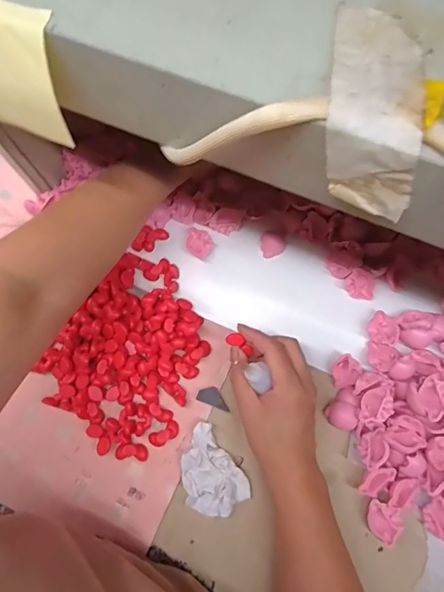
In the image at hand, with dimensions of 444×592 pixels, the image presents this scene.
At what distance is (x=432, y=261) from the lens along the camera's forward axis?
1.343 ft

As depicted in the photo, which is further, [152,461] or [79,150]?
[79,150]

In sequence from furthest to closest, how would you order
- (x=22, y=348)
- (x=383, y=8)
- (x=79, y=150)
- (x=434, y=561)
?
(x=79, y=150) → (x=434, y=561) → (x=22, y=348) → (x=383, y=8)

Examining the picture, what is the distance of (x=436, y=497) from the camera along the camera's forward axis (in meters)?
0.357

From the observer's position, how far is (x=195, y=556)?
367 mm

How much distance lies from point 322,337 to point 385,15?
0.285m

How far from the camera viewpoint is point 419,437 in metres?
0.361

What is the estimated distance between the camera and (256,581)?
35.4cm

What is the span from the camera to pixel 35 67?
8.22 inches

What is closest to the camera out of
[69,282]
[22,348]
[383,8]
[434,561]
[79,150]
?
[383,8]

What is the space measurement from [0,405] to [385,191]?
0.920 feet

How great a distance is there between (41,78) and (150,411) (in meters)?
0.296

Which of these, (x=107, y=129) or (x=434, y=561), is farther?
(x=107, y=129)

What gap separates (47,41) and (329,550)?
0.403 metres

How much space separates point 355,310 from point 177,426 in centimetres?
21.8

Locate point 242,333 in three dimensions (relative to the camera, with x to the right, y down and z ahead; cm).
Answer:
(1.9, 3.6, 38.1)

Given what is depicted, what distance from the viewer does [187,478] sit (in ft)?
1.227

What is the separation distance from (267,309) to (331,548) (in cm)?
22.4

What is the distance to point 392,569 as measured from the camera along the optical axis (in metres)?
0.358

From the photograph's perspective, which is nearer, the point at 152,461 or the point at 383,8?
the point at 383,8

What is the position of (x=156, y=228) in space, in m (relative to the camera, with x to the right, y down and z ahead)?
(-0.074, -0.076, 0.446)

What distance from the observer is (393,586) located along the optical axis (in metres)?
0.352

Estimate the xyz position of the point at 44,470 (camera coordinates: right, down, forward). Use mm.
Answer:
(-178, 175, 395)
